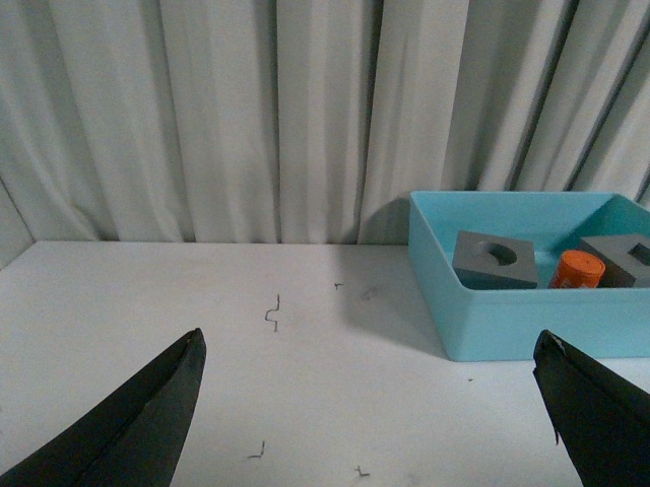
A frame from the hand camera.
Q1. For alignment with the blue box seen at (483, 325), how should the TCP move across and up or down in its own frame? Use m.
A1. right: 0.149; down: 0.195

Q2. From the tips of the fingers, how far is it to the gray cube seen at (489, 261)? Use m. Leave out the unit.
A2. 0.393

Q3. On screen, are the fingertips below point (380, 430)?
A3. no

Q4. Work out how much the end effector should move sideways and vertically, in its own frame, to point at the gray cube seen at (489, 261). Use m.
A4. right: 0.176; down: 0.169

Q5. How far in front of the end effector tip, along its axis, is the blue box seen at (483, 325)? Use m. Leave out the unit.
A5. 0.230

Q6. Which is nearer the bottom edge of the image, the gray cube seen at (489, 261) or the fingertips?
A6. the fingertips

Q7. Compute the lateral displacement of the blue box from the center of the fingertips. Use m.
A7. right: 0.149

